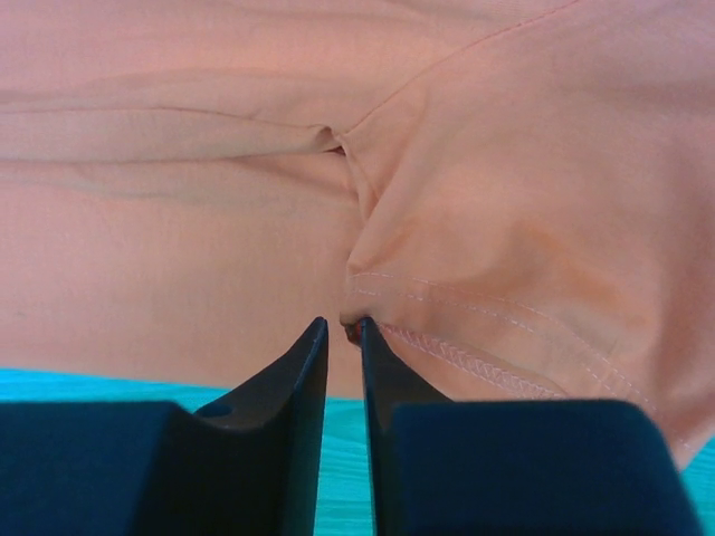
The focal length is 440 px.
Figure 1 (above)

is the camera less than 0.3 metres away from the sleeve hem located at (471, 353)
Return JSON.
{"answer": true}
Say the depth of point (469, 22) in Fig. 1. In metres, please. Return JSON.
{"answer_m": 0.137}
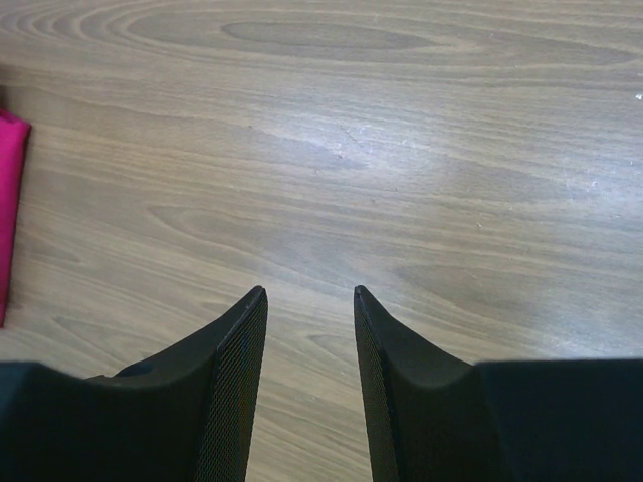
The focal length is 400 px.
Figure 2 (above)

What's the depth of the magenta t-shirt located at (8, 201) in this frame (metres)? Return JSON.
{"answer_m": 0.393}
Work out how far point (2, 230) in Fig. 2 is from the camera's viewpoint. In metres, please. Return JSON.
{"answer_m": 0.399}
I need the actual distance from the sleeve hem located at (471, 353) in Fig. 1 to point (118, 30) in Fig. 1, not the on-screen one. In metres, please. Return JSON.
{"answer_m": 0.177}
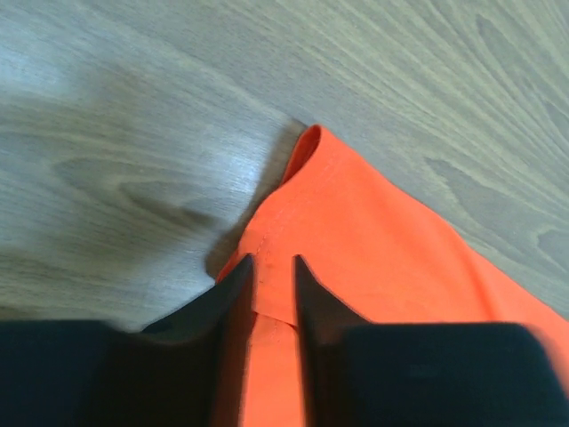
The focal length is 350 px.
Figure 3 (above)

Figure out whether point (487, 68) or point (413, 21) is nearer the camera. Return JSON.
{"answer": "point (413, 21)"}
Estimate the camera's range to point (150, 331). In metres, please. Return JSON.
{"answer_m": 0.070}
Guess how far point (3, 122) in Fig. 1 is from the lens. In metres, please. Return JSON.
{"answer_m": 0.163}
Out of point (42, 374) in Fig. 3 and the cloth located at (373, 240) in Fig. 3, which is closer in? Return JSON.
{"answer": "point (42, 374) in Fig. 3"}
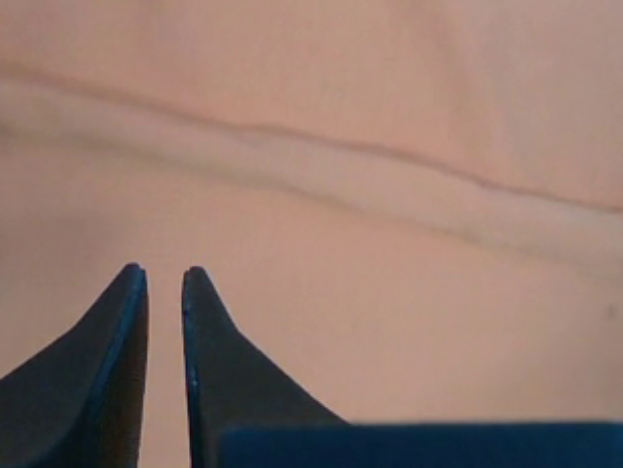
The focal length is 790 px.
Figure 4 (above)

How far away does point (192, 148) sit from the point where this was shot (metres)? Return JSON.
{"answer_m": 0.212}
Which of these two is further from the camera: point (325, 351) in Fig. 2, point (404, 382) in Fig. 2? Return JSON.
{"answer": "point (325, 351) in Fig. 2"}
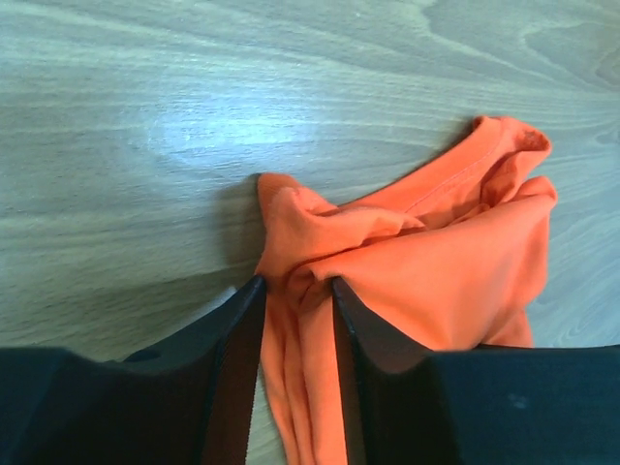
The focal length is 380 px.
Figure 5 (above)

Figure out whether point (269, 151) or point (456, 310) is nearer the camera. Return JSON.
{"answer": "point (269, 151)"}
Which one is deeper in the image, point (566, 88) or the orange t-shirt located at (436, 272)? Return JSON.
{"answer": "point (566, 88)"}
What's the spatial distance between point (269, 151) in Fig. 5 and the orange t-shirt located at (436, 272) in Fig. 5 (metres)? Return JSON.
{"answer_m": 0.095}
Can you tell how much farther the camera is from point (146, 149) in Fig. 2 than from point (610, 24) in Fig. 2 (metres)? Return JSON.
{"answer_m": 0.127}
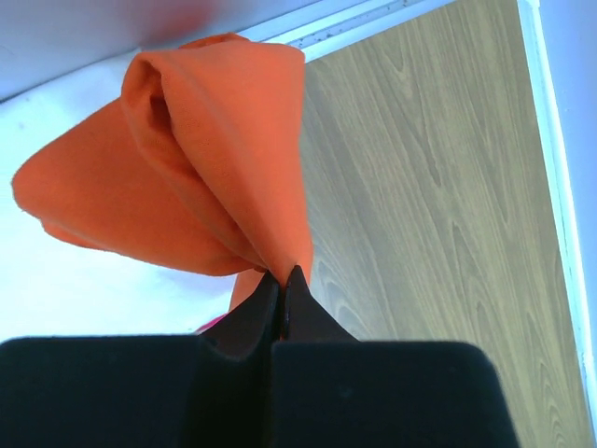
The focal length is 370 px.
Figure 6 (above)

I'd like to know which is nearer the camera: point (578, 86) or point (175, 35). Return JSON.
{"answer": "point (175, 35)"}
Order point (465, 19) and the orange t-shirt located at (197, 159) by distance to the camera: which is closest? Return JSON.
{"answer": "orange t-shirt located at (197, 159)"}
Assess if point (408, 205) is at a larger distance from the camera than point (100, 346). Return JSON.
{"answer": true}
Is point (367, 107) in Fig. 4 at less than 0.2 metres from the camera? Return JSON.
{"answer": false}
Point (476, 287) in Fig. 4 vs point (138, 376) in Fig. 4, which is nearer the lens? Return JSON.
{"answer": "point (138, 376) in Fig. 4"}
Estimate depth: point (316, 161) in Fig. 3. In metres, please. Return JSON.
{"answer_m": 0.175}
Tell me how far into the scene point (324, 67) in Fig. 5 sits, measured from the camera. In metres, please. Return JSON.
{"answer_m": 0.164}
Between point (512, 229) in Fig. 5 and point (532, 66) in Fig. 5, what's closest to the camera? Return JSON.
{"answer": "point (512, 229) in Fig. 5"}
